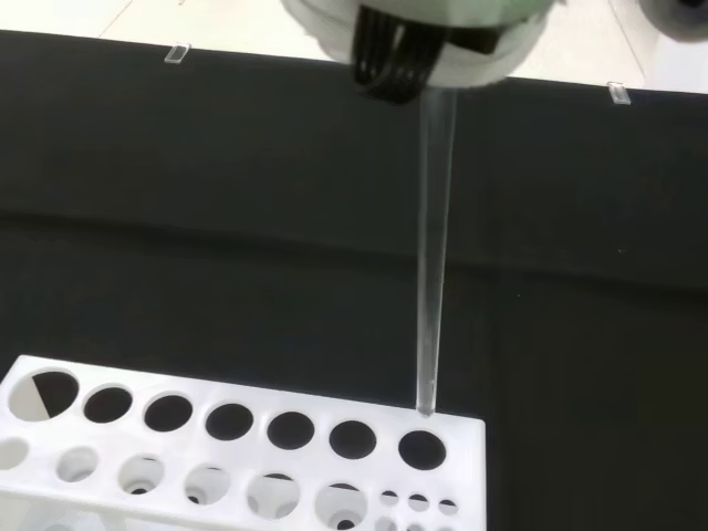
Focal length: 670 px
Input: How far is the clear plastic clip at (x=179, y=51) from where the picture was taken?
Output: Approximately 31.0 inches.
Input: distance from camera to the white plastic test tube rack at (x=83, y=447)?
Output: Approximately 11.7 inches.
